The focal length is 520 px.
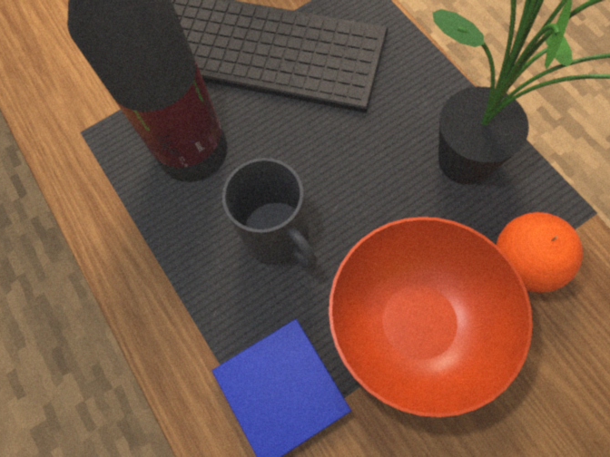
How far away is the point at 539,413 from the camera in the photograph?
0.52 metres

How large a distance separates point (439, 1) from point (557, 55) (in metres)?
1.29

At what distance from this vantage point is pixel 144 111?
489 millimetres

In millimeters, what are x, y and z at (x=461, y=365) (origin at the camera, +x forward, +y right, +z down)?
(530, 161, 141)

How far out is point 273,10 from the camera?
0.70m

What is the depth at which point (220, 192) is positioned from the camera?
0.63m

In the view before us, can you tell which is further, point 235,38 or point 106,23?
point 235,38

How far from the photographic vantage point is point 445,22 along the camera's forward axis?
445 mm

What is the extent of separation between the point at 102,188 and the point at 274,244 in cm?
25.5

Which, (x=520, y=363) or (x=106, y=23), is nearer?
(x=106, y=23)

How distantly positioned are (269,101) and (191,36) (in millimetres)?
140

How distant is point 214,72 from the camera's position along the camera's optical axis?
26.46 inches

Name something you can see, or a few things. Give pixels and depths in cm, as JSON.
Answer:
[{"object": "mug", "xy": [269, 206], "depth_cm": 61.4}, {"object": "keyboard", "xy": [283, 51], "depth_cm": 67.4}, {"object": "bowl", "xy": [430, 316], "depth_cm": 55.8}, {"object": "box", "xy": [280, 392], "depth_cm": 52.1}]

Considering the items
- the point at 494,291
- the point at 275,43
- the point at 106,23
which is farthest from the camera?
the point at 275,43

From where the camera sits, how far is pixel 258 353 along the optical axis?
53.6 centimetres

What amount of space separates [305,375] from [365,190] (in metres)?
0.23

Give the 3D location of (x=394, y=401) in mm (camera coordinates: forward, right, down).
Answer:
(481, 83, 161)

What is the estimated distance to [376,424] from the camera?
528mm
